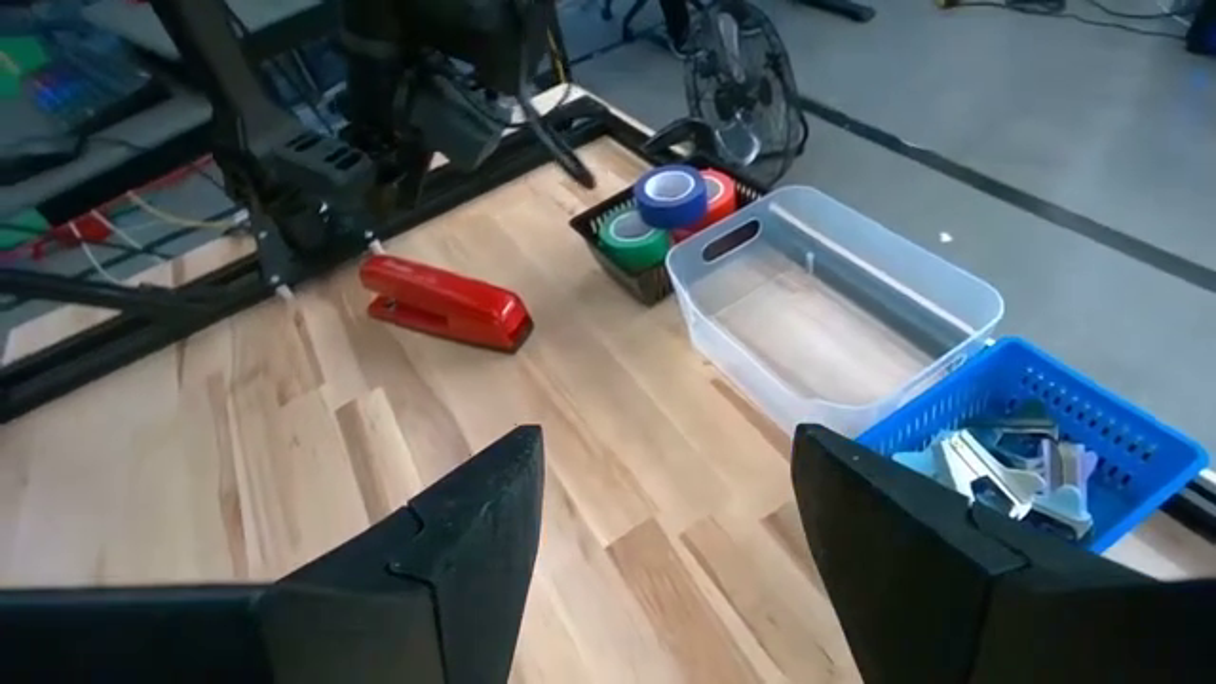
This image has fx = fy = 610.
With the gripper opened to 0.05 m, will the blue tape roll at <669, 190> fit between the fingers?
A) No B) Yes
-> A)
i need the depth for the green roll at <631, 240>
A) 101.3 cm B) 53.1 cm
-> B)
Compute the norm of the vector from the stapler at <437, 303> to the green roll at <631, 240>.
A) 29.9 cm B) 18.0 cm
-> B)
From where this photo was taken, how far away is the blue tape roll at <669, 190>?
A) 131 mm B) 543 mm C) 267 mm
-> B)
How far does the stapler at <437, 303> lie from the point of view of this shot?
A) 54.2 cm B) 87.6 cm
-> A)
